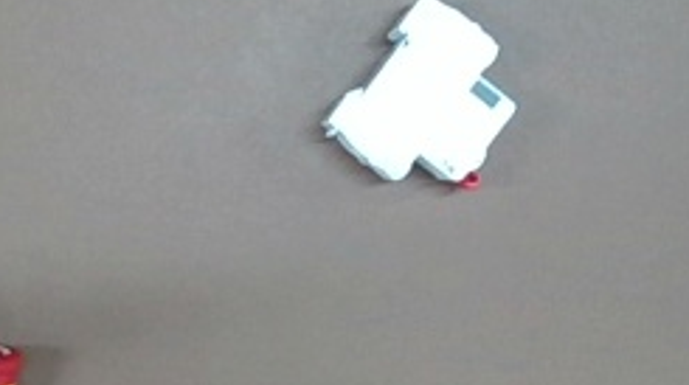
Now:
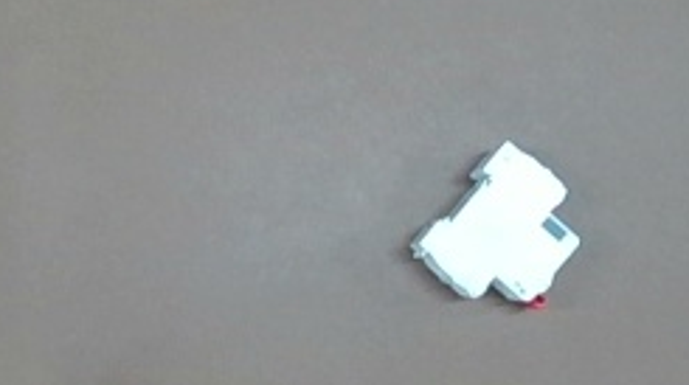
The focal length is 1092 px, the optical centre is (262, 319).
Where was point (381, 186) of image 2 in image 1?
[283, 55]
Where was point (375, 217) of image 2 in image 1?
[279, 92]
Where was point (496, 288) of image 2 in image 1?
[422, 166]
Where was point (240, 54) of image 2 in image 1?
out of view
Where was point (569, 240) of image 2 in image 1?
[504, 106]
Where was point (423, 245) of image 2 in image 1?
[334, 122]
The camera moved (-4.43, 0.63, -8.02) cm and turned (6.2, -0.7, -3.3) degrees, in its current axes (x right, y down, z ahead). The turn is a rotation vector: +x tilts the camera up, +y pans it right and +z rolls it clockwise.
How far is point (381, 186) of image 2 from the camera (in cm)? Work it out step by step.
Match in image 1: (283, 55)
Lens distortion: small
Without the rotation = (283, 55) rotated by (-6.2, 0.7, 3.3) degrees = (307, 179)
Disparity in x = 307 - 381 = -74 px
Pixels from centre = 307 - 262 = 45 px
Depth = (focal length * move right - pixels from centre * move ahead) / disparity = (1092 * (-4.43) - 45 * (-8.02)) / (-74) = (-4837.56 - (-360.9)) / (-74) = -4476.66 / (-74) = 60.5 cm
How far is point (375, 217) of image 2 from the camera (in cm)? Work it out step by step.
Match in image 1: (279, 92)
Lens distortion: small
Without the rotation = (279, 92) rotated by (-6.2, 0.7, 3.3) degrees = (301, 215)
Disparity in x = 301 - 375 = -74 px
Pixels from centre = 301 - 262 = 39 px
Depth = (focal length * move right - pixels from centre * move ahead) / disparity = (1092 * (-4.43) - 39 * (-8.02)) / (-74) = (-4837.56 - (-312.78)) / (-74) = -4524.78 / (-74) = 61.1 cm
